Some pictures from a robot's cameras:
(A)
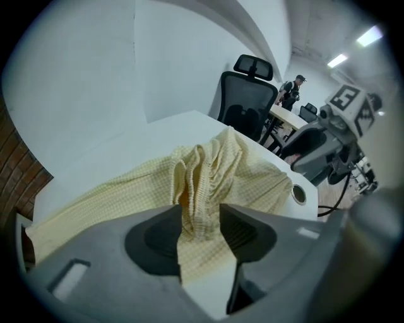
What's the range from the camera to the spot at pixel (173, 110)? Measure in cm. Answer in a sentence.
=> The distance between the lens and the spot at pixel (173, 110) is 58.1 centimetres.
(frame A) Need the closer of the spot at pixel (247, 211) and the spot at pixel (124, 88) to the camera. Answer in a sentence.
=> Checking the spot at pixel (247, 211) against the spot at pixel (124, 88), the one with less depth is the spot at pixel (247, 211).
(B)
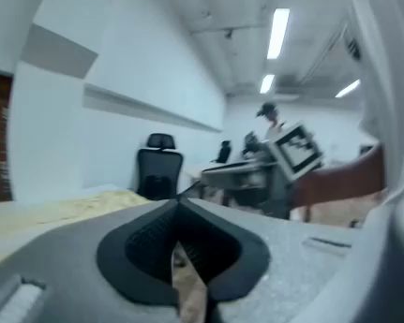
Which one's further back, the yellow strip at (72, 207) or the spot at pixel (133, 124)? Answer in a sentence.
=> Of the yellow strip at (72, 207) and the spot at pixel (133, 124), the one sitting further away is the spot at pixel (133, 124).
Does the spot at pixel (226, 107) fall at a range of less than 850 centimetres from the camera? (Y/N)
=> Y.
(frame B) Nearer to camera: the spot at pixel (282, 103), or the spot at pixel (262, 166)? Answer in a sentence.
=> Of the spot at pixel (282, 103) and the spot at pixel (262, 166), nearest the camera position is the spot at pixel (262, 166).
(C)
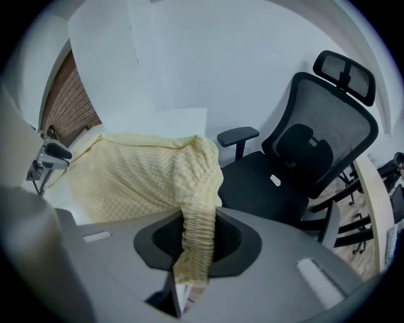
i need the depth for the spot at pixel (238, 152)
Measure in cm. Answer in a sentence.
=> The spot at pixel (238, 152) sits 55.6 centimetres from the camera.
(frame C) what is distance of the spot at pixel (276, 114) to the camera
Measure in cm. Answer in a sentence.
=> The depth of the spot at pixel (276, 114) is 49.5 centimetres.
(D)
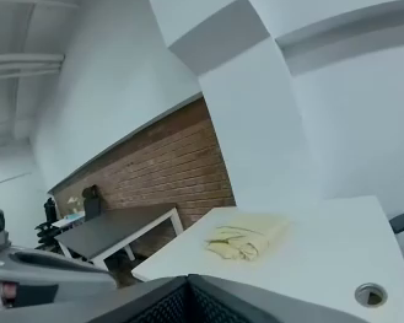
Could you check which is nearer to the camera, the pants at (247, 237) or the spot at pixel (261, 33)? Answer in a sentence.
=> Out of the pants at (247, 237) and the spot at pixel (261, 33), closest to the camera is the pants at (247, 237).
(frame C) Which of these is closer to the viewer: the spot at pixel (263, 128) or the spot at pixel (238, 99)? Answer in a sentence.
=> Between the spot at pixel (238, 99) and the spot at pixel (263, 128), the nearer to the camera turns out to be the spot at pixel (238, 99).
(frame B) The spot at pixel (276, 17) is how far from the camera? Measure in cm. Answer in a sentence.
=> The range from the camera to the spot at pixel (276, 17) is 128.4 centimetres.
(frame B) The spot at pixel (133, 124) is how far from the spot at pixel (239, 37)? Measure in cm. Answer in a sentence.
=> Going straight from the spot at pixel (239, 37) to the spot at pixel (133, 124) covers 253.0 centimetres.
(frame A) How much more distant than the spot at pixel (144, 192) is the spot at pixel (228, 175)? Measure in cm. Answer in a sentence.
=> The depth of the spot at pixel (228, 175) exceeds that of the spot at pixel (144, 192) by 3.0 centimetres.
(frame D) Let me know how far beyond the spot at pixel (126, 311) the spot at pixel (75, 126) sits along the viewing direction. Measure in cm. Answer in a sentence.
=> The difference in camera distance, the spot at pixel (75, 126) minus the spot at pixel (126, 311), is 194.1 centimetres.
